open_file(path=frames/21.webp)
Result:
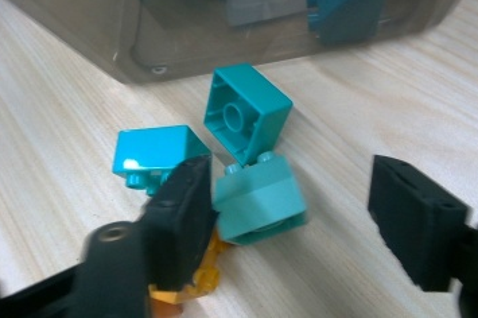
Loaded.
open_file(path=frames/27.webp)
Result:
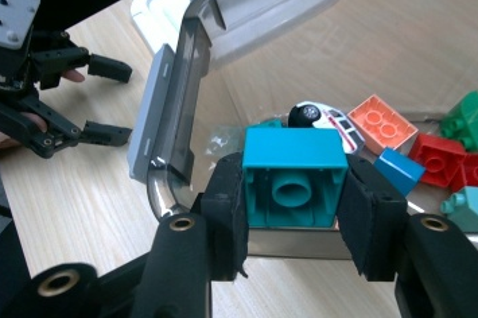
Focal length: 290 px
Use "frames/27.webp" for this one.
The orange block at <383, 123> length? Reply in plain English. Roughly 4.9 cm at its longest.
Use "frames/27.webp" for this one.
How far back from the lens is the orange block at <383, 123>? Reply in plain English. Depth: 24.3 cm.
